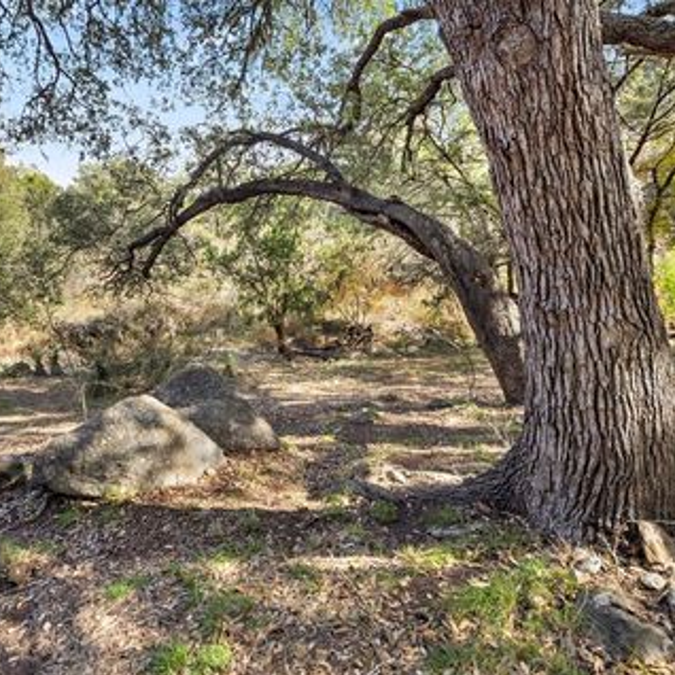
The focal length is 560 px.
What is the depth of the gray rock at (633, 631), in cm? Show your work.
Opposite edges: (583, 601), (665, 658)
Actual size: about 30.8 cm
Size in the image = sqrt((665 - 583)^2 + (658 - 601)^2) = 100 px
Distance from the camera = focal length * actual size / size in the image = 560 * 30.8 / 100 = 172.5 cm
